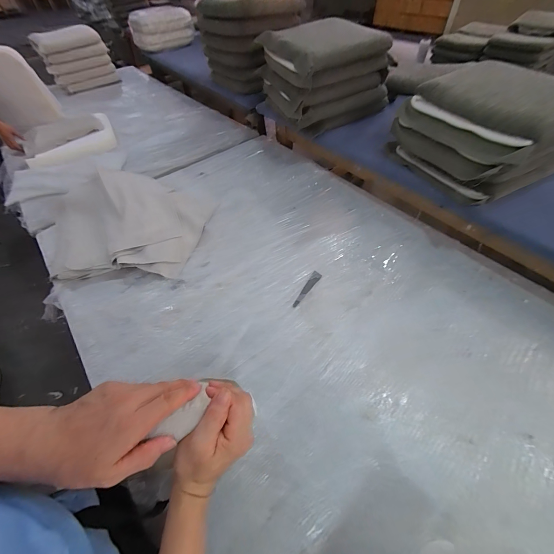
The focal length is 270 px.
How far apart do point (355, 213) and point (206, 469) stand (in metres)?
1.00

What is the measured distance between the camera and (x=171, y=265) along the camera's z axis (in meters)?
0.96

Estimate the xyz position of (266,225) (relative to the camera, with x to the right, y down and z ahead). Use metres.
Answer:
(-0.044, -0.208, 1.096)

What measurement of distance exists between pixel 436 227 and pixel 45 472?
1199mm

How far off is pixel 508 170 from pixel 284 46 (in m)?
0.99

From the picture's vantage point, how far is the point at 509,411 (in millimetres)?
637

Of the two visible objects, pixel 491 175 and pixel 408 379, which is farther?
pixel 491 175

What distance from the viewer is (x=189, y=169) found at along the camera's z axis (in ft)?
4.59

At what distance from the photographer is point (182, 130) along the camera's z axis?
5.445 feet

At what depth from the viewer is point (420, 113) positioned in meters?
0.92

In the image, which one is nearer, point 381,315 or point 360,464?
point 360,464

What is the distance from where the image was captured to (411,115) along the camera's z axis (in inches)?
37.46

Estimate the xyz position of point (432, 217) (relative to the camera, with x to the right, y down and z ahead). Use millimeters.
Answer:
(597, -229, 1044)

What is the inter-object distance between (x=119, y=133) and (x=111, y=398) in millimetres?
1961

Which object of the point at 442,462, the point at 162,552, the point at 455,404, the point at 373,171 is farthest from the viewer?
the point at 373,171

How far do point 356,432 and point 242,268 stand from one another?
59.8 centimetres

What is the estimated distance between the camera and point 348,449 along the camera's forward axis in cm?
61.1

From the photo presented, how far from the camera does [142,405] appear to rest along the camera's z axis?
11.94 inches

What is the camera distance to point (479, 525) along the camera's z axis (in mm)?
519

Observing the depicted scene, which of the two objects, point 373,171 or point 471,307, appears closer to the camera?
point 471,307

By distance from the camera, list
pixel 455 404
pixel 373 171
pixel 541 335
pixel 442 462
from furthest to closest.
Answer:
pixel 373 171
pixel 541 335
pixel 455 404
pixel 442 462

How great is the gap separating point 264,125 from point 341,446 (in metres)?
1.61

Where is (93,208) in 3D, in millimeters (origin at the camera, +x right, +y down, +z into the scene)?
(-761, -285, 1121)
